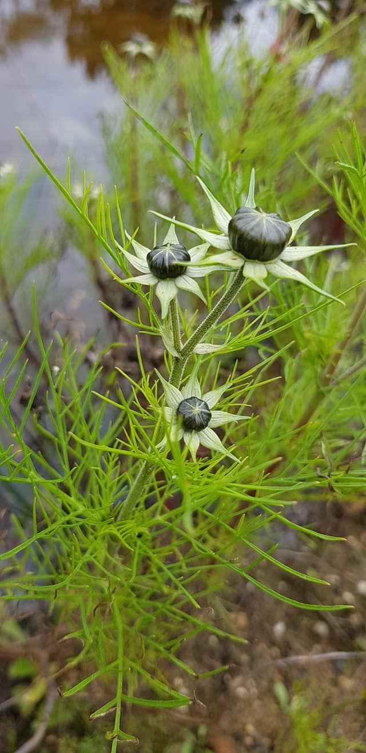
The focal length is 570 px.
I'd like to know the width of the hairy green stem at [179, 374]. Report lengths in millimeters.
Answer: 2 millimeters
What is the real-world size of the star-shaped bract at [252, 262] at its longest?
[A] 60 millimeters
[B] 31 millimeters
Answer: B
